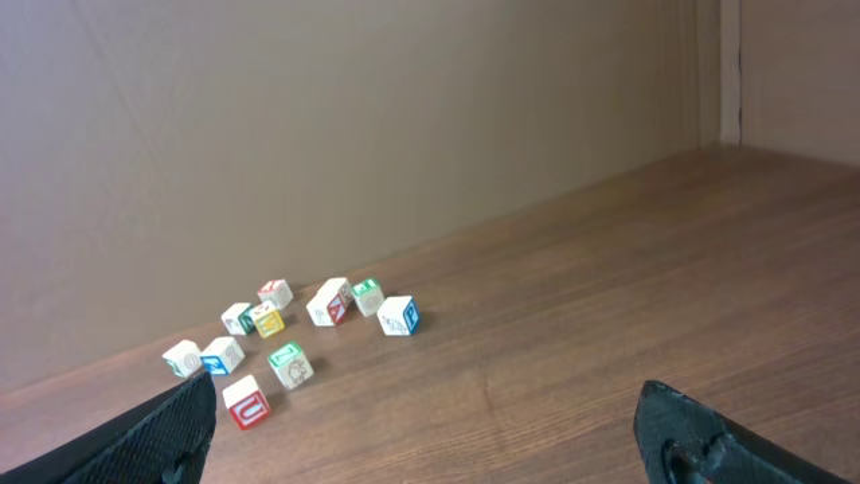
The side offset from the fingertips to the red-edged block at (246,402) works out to 0.165 m left.
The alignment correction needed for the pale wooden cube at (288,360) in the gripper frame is 0.137 m left and 0.214 m down.
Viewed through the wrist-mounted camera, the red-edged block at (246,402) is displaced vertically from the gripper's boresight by 0.227 m down.
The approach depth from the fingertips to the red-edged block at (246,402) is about 0.226 m.
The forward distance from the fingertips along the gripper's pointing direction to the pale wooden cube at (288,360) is 0.268 m.
